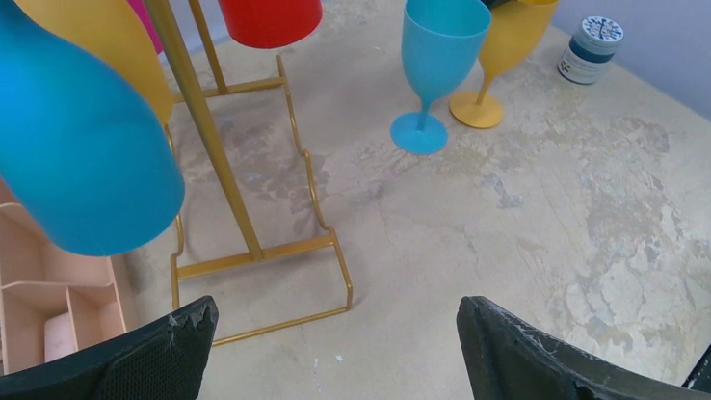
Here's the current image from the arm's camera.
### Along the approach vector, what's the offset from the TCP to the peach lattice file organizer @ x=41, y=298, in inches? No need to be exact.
approximately 4 inches

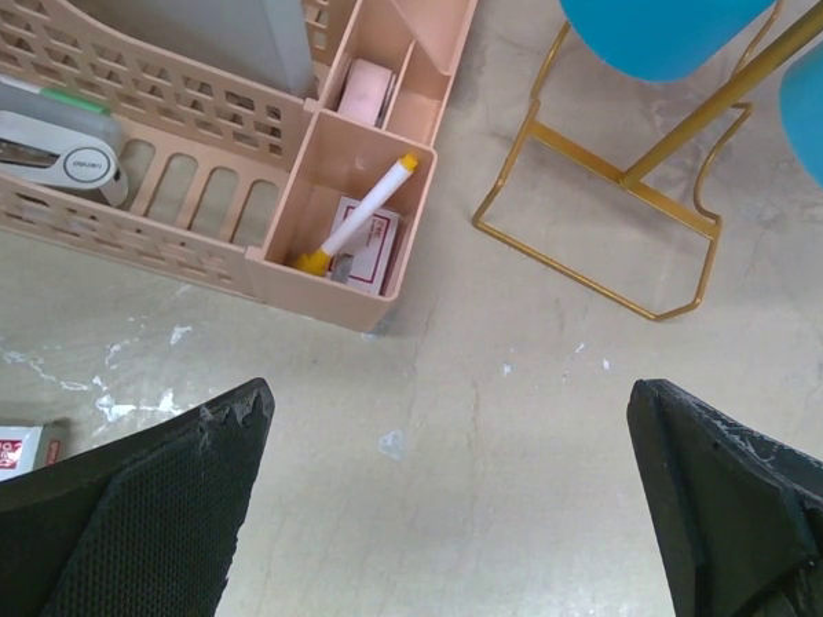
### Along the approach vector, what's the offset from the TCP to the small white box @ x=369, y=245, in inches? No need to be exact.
approximately 7 inches

